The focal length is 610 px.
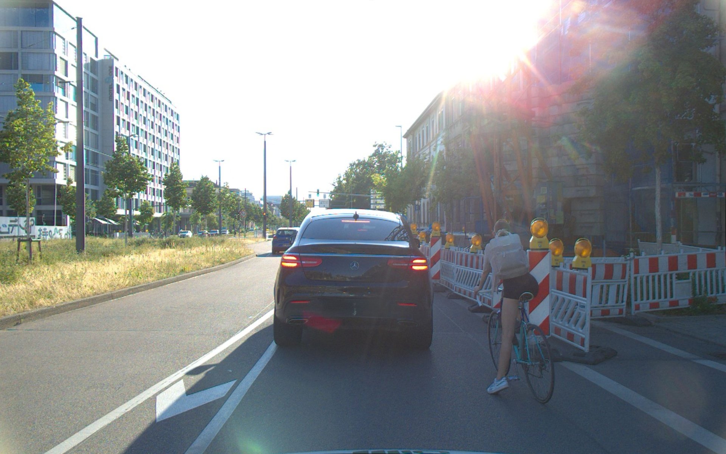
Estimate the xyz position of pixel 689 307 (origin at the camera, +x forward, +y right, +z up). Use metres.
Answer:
(10.68, 5.61, -1.40)

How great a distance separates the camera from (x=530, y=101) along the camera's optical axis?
17.3 m

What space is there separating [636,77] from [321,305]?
8.46 m

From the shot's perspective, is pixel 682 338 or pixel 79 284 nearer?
pixel 682 338

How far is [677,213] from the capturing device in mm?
15136

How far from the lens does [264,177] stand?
73.4m

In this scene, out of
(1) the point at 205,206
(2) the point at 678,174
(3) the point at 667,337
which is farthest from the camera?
(1) the point at 205,206

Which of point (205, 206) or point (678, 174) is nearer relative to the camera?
point (678, 174)

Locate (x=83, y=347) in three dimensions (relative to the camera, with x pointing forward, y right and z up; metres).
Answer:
(7.56, -3.53, -1.47)

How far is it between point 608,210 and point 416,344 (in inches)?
509

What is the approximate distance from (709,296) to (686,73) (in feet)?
12.3

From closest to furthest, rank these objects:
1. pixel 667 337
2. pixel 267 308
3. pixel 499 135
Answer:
pixel 667 337 < pixel 267 308 < pixel 499 135

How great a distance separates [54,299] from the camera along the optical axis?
11.0 meters

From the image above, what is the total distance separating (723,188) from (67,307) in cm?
1557

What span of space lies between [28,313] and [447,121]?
145 ft

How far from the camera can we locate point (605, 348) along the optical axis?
757cm

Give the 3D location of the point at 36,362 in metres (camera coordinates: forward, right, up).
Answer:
(6.79, -3.70, -1.47)

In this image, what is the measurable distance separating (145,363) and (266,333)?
7.52ft

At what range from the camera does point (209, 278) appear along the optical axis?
17.6m

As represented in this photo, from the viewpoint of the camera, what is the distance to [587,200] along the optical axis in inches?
644

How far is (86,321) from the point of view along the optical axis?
9.51m

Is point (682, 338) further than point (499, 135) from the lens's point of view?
No

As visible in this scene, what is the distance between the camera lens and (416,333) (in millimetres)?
7649
